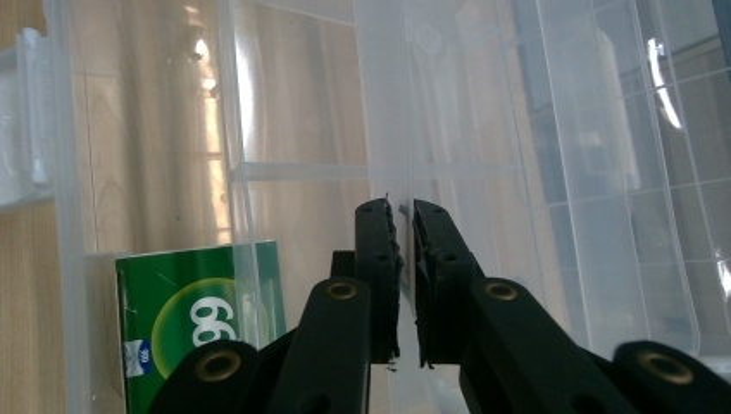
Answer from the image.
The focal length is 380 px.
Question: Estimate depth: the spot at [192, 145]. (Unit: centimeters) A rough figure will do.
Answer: about 27 cm

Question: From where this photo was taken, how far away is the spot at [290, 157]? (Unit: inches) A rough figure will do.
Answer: about 11 in

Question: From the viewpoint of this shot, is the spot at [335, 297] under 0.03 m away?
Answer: no

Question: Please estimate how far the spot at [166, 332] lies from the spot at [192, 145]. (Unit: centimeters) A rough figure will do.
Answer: about 14 cm

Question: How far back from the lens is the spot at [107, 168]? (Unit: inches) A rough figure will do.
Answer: about 9 in

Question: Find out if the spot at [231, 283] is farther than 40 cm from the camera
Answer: no

